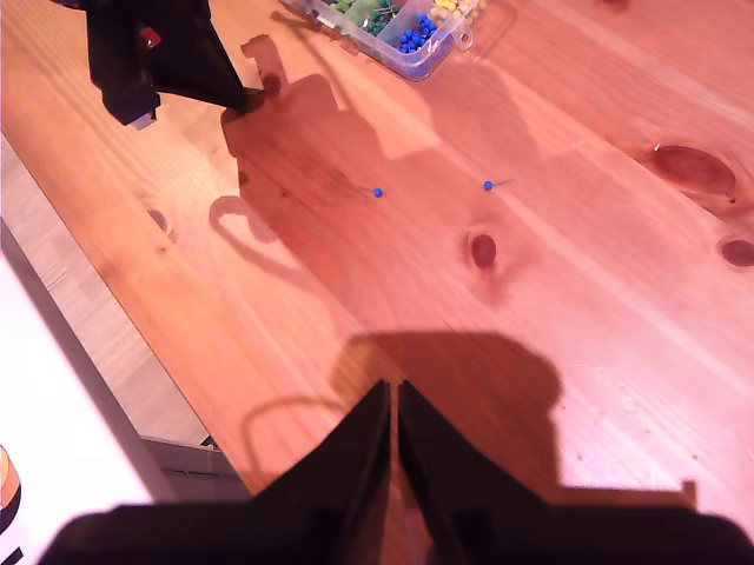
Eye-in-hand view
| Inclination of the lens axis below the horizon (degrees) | 67 |
